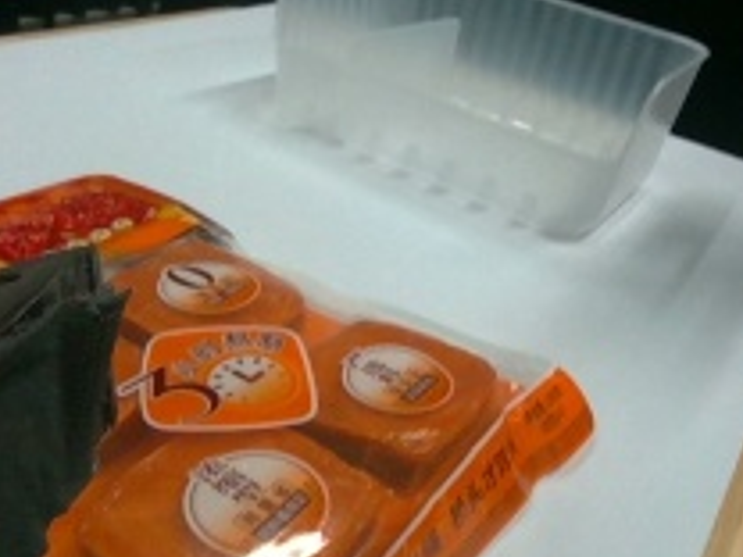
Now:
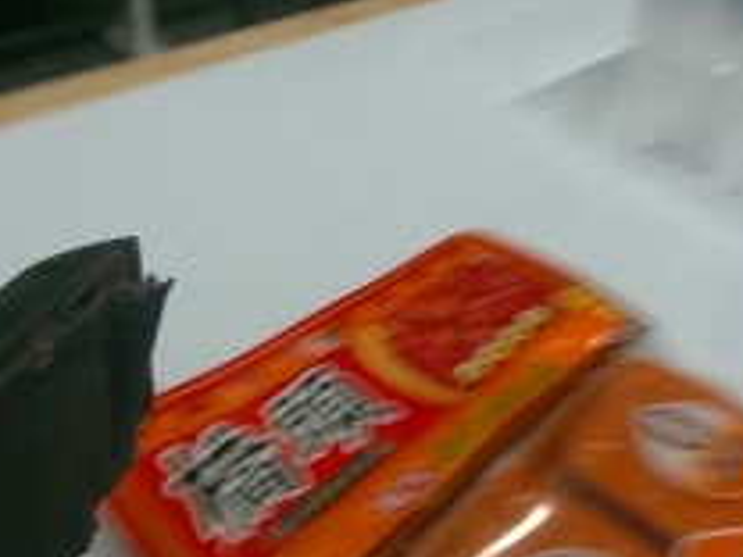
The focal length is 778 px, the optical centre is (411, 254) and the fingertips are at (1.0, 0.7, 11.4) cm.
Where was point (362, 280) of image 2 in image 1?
out of view
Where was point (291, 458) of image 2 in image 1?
out of view
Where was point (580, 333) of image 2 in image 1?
[159, 232]
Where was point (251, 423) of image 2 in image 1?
out of view
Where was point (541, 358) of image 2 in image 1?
[119, 246]
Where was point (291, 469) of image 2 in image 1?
out of view
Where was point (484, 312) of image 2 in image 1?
[85, 220]
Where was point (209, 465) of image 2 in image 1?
out of view
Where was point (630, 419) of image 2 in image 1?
[160, 274]
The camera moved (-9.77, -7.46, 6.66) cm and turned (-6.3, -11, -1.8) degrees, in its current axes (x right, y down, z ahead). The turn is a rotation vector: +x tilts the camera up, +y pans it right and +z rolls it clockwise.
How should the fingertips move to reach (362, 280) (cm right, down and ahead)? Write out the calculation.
In image 1: out of view, so can't triangulate
Depth ≈ 29.7 cm
Right of the camera = (x - centre x) × depth / focal length = (362 - 411) × 29.7 / 778 = -1.9 cm
Down from the camera = (y - centre y) × depth / focal length = (280 - 254) × 29.7 / 778 = 1.0 cm
Offset = (right, down, depth) - fingertips = (-1.9, 1.0, 29.7) - (1.0, 0.7, 11.4) = (-2.9, 0.3, 18.3) cm
Between the fingers? no
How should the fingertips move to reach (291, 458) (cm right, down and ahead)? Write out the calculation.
In image 1: out of view, so can't triangulate
Depth ≈ 21.8 cm
Right of the camera = (x - centre x) × depth / focal length = (291 - 411) × 21.8 / 778 = -3.4 cm
Down from the camera = (y - centre y) × depth / focal length = (458 - 254) × 21.8 / 778 = 5.7 cm
Offset = (right, down, depth) - fingertips = (-3.4, 5.7, 21.8) - (1.0, 0.7, 11.4) = (-4.4, 5.0, 10.4) cm
Between the fingers? no
